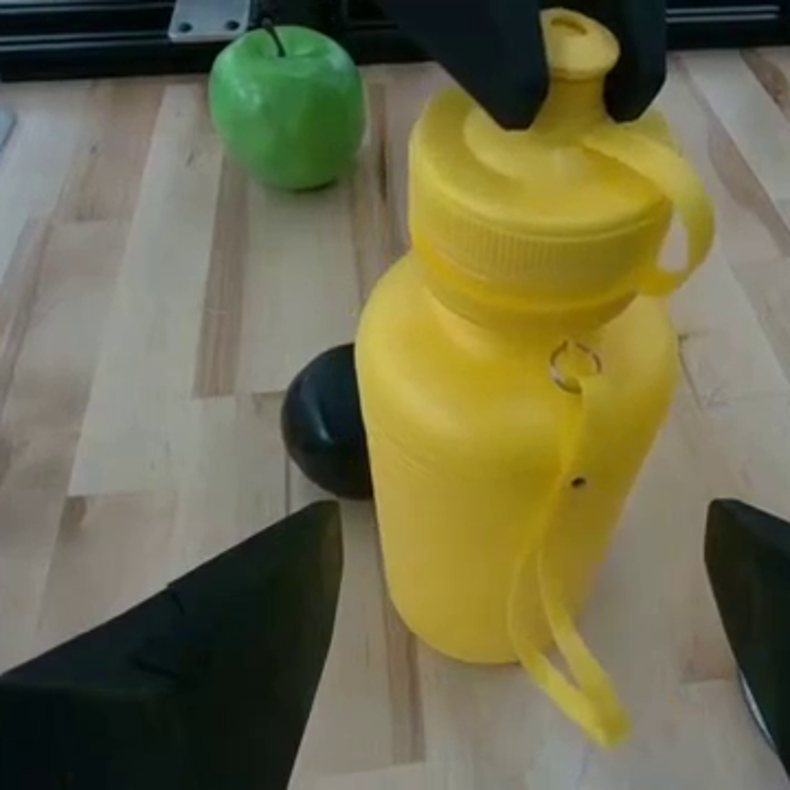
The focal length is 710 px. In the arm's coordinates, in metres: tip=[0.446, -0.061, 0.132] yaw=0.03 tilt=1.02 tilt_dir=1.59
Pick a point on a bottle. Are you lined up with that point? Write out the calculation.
Bottle: at (514, 396)
Going straight down, the gripper lands at: (488, 750)
Error right in the picture ≈ 0.000 m
Error up in the picture ≈ 0.032 m
Picture right, in the arm's axes = (cos(yaw), sin(yaw)) = (cos(0.03), sin(0.03)) = (1.000, 0.030)
Picture up, in the arm's axes = (-sin(yaw), cos(yaw)) = (-0.030, 1.000)
Move = error right · picture right + error up · picture up = 0.000 · (1.000, 0.030) + 0.032 · (-0.030, 1.000) = (-0.001, 0.032) m
Goal = tip + move = (0.446, -0.061) + (-0.001, 0.032) = (0.445, -0.029) m
Length of the move = √((-0.001)² + 0.032²) = 0.032 m
Lined up (within 0.02 m)? 0.032 ≥ 0.02, so no
